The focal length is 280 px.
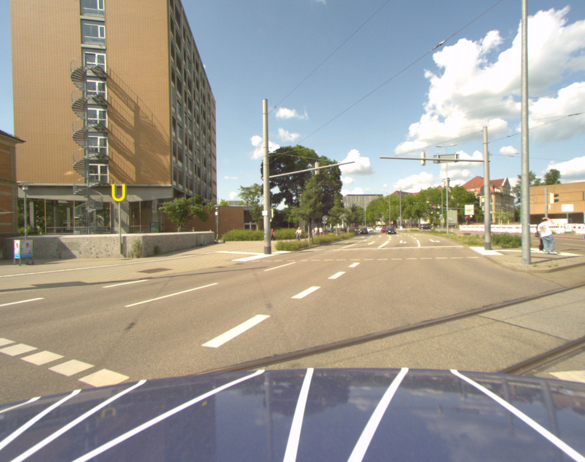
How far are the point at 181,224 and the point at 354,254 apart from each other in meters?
32.3

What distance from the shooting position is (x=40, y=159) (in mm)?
37190

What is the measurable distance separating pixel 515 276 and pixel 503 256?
19.9ft

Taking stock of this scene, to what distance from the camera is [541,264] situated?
382 inches

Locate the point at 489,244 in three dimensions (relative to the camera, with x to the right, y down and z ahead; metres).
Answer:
(11.54, 0.78, 15.55)

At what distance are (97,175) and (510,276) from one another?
41.8 meters

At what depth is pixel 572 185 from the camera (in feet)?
134

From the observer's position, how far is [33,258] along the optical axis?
15.1 meters

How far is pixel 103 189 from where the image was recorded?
38.4m

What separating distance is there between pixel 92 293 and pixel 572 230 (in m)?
42.0

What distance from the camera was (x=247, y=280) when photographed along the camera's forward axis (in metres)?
10.4

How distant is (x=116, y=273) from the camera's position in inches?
501

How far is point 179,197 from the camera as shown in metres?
46.0

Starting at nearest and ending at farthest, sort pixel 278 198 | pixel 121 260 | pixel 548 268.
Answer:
pixel 548 268, pixel 121 260, pixel 278 198

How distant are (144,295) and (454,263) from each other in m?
11.9

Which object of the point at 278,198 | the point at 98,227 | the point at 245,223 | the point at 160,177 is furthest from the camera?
the point at 278,198

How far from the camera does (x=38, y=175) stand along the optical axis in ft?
122

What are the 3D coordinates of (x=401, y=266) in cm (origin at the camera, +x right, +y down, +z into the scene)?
(483, 156, 1203)

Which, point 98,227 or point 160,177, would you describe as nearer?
point 98,227

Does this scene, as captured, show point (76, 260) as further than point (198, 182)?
No

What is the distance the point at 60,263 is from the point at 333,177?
46827 millimetres

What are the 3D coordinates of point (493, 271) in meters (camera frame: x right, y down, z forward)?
(7.26, 1.46, 9.58)

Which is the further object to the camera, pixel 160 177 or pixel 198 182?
pixel 198 182
